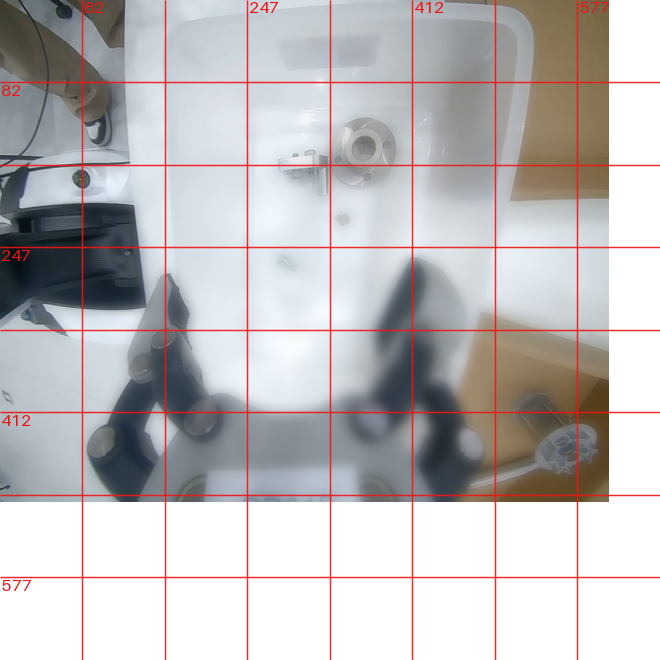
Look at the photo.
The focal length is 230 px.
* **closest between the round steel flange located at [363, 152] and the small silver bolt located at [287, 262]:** The round steel flange.
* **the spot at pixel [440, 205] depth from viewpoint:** 8.1 in.
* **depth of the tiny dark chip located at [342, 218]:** 8.9 in.
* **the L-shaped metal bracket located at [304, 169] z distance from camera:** 8.5 in.
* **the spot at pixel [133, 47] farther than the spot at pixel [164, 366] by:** 6.0 in.
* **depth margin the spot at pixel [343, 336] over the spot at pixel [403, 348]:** 7.2 in.
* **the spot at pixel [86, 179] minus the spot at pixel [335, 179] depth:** 11.6 in.
